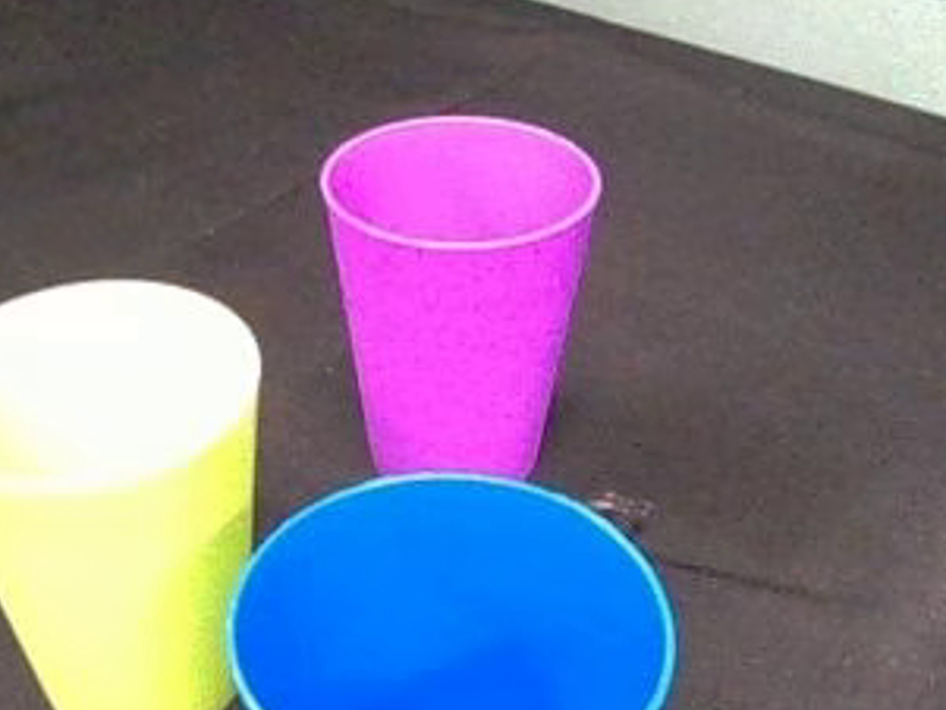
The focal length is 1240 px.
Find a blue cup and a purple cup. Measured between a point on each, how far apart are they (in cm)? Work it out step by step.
Blue cup: pixel (447, 639), depth ~ 21.8 cm
Purple cup: pixel (454, 212), depth ~ 31.9 cm
Gap in the image plane ~ 9.4 cm
Depth gap = 31.9 - 21.8 = 10.1 cm
Distance = sqrt(gap in the image plane**2 + depth gap**2) = sqrt(9.4**2 + 10.1**2) = 13.8 cm
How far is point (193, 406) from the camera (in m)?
0.251
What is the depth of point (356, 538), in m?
0.202
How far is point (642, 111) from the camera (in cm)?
49.2
